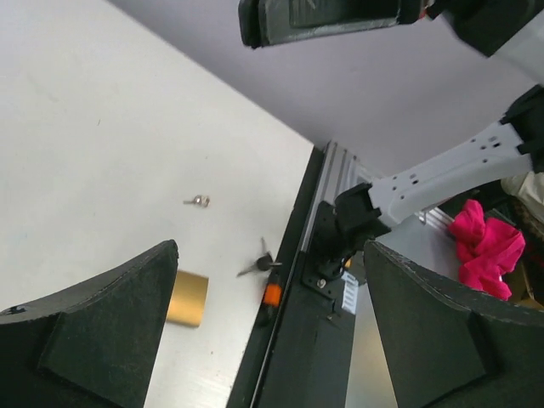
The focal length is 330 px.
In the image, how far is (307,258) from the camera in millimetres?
566

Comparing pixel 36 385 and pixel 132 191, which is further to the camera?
pixel 132 191

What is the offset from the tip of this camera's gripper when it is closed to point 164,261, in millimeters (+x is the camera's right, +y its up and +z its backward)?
(-42, -4, 18)

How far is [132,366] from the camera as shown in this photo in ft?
0.34

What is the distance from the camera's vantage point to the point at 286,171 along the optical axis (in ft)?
2.19

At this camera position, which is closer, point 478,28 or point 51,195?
point 478,28

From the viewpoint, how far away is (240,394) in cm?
41.0

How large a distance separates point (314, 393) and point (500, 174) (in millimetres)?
374

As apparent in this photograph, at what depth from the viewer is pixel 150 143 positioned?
531mm

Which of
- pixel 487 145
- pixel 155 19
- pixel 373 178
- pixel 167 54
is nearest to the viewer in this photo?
pixel 487 145

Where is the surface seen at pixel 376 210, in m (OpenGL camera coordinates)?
(0.148, -0.002, -0.483)

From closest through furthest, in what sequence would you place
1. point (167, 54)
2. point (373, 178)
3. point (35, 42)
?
point (35, 42)
point (167, 54)
point (373, 178)

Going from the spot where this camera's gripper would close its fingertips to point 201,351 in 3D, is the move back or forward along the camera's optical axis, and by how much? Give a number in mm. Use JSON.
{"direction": "forward", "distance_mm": 261}

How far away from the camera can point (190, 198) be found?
51.8 centimetres

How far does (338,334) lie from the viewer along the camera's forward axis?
52.2cm

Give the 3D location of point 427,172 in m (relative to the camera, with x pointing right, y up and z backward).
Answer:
(0.211, 0.051, -0.456)

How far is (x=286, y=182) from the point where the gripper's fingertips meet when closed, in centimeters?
50.7

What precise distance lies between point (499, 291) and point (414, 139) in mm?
407

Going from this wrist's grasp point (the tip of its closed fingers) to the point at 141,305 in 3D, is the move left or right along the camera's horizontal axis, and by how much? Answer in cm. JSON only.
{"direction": "left", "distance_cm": 4.2}

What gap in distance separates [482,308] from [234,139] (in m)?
0.59

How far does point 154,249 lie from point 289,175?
0.54m

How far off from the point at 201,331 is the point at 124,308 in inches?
13.89

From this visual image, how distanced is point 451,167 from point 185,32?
1.968ft

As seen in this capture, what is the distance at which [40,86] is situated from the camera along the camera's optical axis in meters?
0.48

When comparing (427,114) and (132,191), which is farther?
(427,114)

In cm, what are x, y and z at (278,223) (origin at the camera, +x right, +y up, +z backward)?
(0.8, -2.6, -58.5)

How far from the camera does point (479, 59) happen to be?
0.60m
